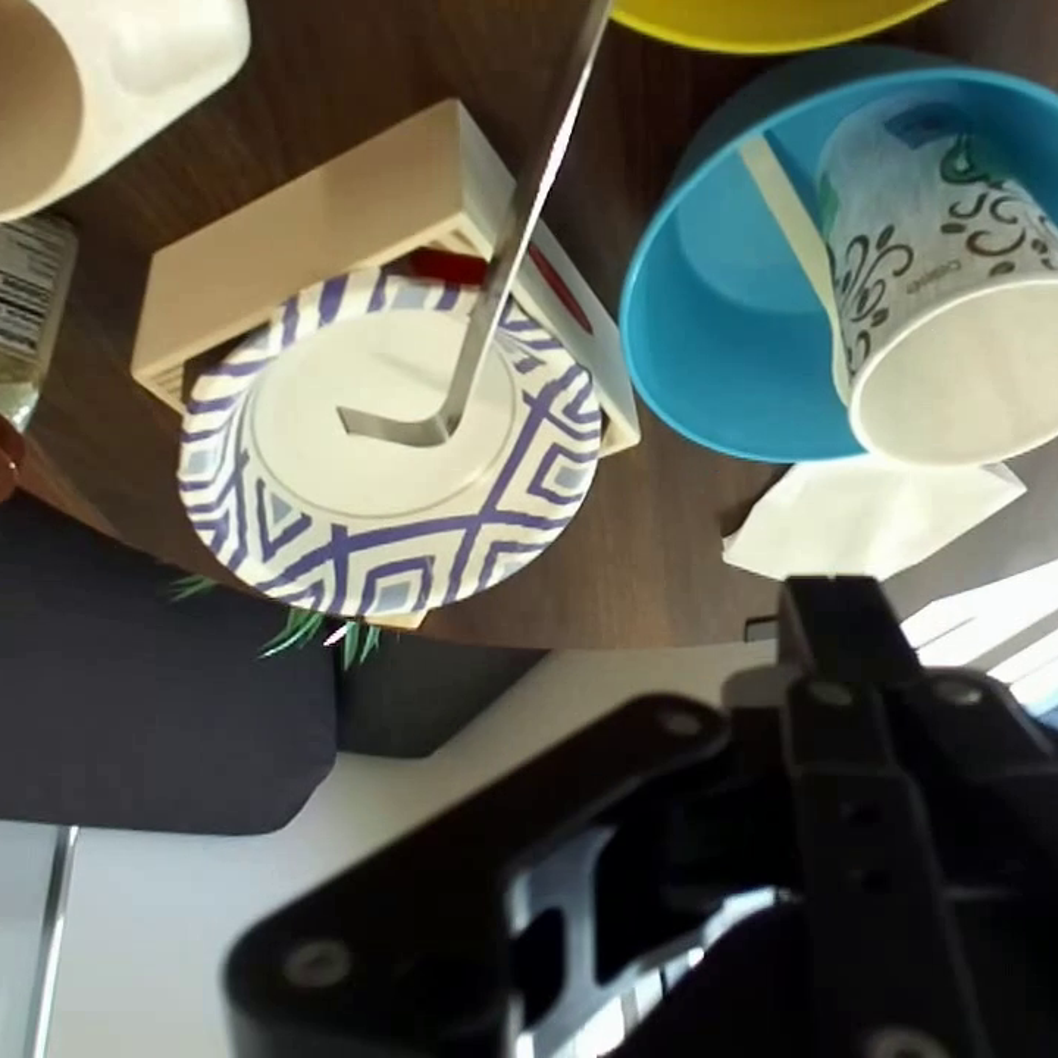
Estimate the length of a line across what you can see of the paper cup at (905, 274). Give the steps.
Physical size ≈ 12.0 cm
Edges: (823, 181), (1051, 438)
Apparent size = √((1051 − 823)² + (438 − 181)²) = 344 px
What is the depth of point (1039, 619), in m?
1.067
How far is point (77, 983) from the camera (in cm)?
147.5
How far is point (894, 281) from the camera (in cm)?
32.7
